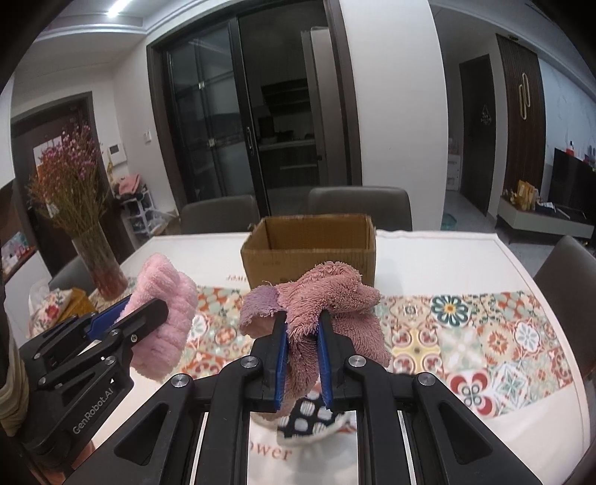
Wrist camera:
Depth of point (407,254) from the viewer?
0.586 m

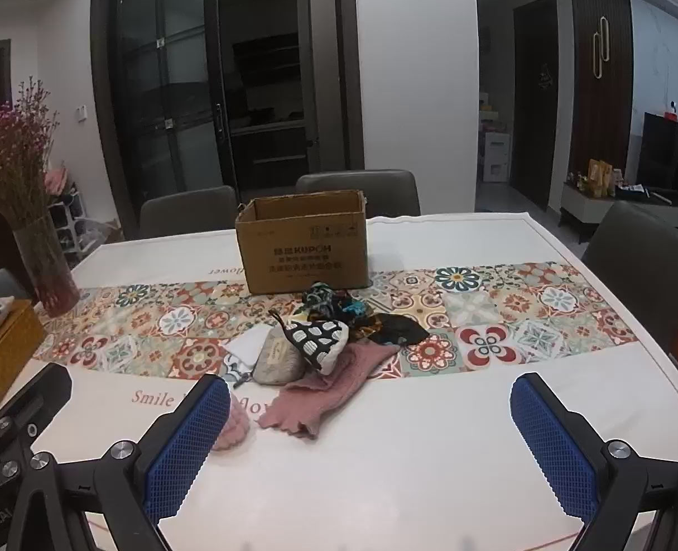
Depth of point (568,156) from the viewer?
2.270 m

